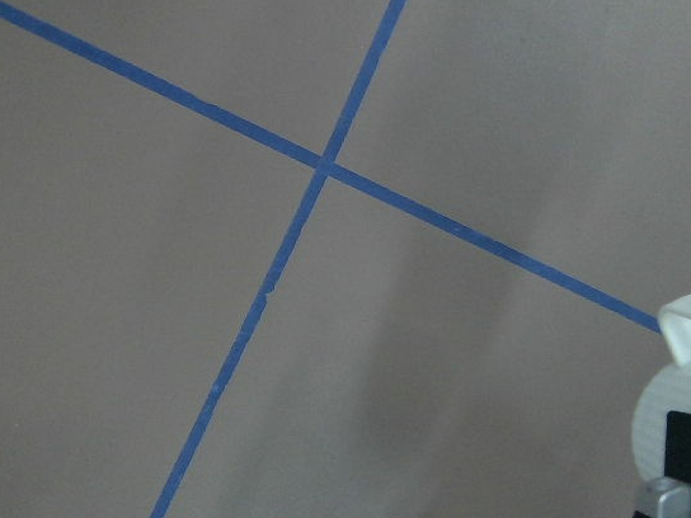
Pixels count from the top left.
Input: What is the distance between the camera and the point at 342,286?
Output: 43.7 cm
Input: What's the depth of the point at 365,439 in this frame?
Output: 46.3 cm
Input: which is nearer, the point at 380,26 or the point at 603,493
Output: the point at 380,26
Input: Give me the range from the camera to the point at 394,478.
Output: 47.2 cm
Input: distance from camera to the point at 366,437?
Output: 46.3 cm
